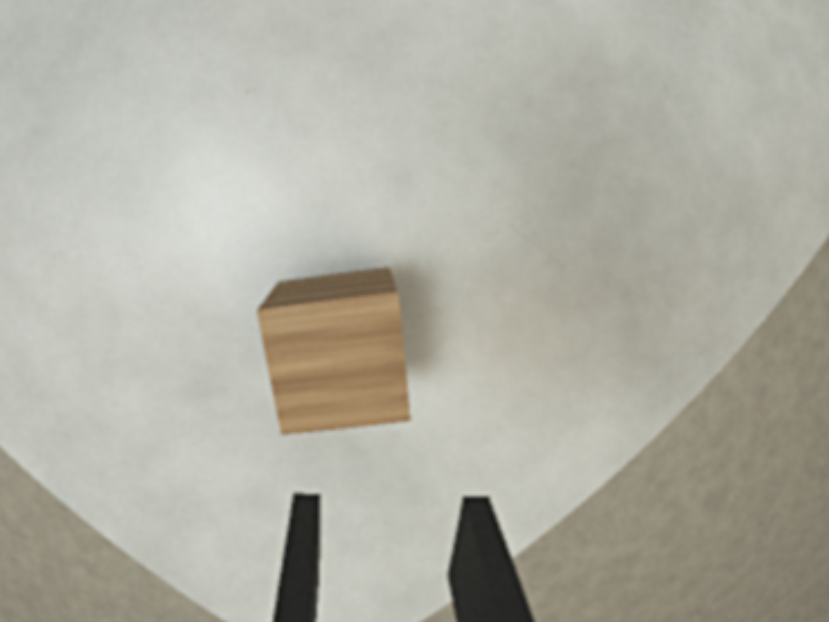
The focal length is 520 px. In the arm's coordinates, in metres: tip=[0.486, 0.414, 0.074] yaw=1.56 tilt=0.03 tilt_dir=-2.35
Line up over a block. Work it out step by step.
Block: at (336, 352)
Where the gripper would land: (375, 362)
Error right in the picture ≈ -0.015 m
Error up in the picture ≈ 0.004 m
Picture right, in the arm's axes = (cos(yaw), sin(yaw)) = (cos(1.56), sin(1.56)) = (0.011, 1.000)
Picture up, in the arm's axes = (-sin(yaw), cos(yaw)) = (-1.000, 0.011)
Move = error right × picture right + error up × picture up = -0.015 × (0.011, 1.000) + 0.004 × (-1.000, 0.011) = (-0.004, -0.015) m
Target = tip + move = (0.486, 0.414) + (-0.004, -0.015) = (0.482, 0.399) m
Distance to move = √((-0.004)² + (-0.015)²) = 0.016 m
Lined up already (within 0.02 m)? 0.016 < 0.02, so yes
